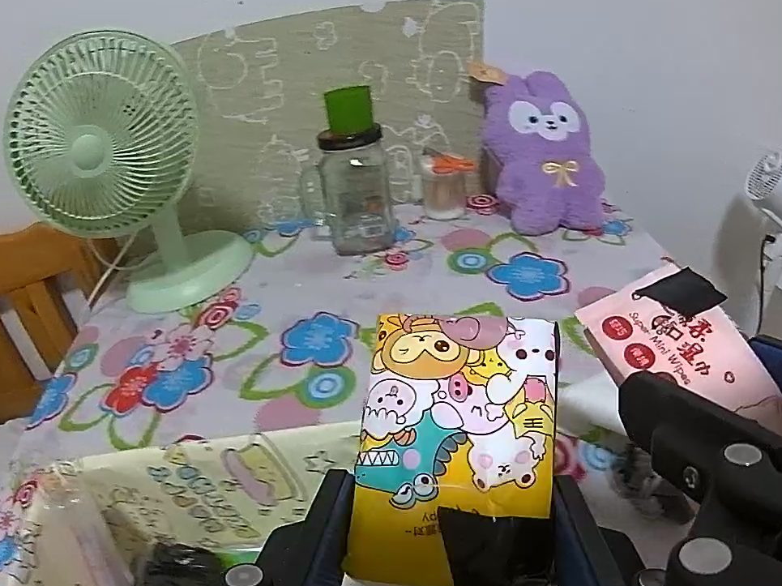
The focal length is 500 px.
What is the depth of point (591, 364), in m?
0.397
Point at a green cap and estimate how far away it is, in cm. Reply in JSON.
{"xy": [348, 107], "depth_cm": 47.2}
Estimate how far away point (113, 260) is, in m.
0.612
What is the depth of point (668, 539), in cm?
26.9
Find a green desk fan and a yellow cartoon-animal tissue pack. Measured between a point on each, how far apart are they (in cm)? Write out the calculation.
Green desk fan: pixel (100, 126), depth: about 33.0 cm
Yellow cartoon-animal tissue pack: pixel (456, 433), depth: about 11.7 cm
Gap across the image: about 38.0 cm
Depth gap = 33.0 - 11.7 = 21.3 cm
Straight-line distance = sqrt(gap across the image^2 + depth gap^2) = sqrt(38.0^2 + 21.3^2) = 43.6 cm
